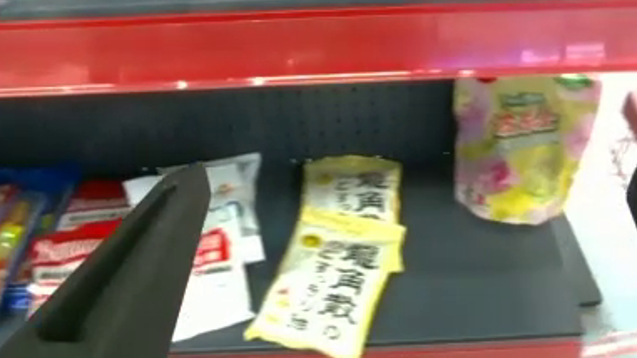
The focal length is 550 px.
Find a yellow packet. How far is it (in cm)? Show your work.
Location: (341, 261)
Edge pixels: (281, 266), (377, 301)
Size in the image = √((377 - 281)² + (301 - 266)²) = 102 px
True size ≈ 12.2 cm
Distance = focal length × true size / size in the image = 550 × 12.2 / 102 = 65.8 cm
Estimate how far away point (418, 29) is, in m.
0.295
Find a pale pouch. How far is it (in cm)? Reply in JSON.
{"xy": [525, 143], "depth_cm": 66.0}
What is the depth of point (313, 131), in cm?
75.6
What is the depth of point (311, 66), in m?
0.303
